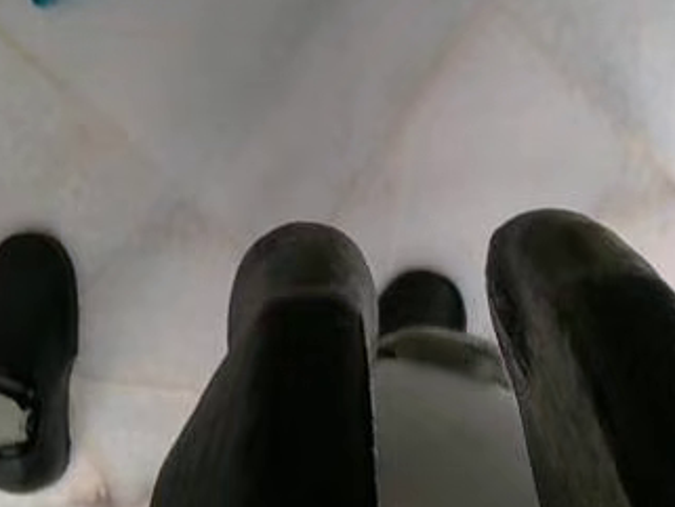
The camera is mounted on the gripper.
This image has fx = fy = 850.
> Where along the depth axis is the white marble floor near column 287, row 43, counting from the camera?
62.5 centimeters
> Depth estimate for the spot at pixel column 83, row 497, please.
65.0 centimeters
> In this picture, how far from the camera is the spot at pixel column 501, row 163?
62.1 centimeters
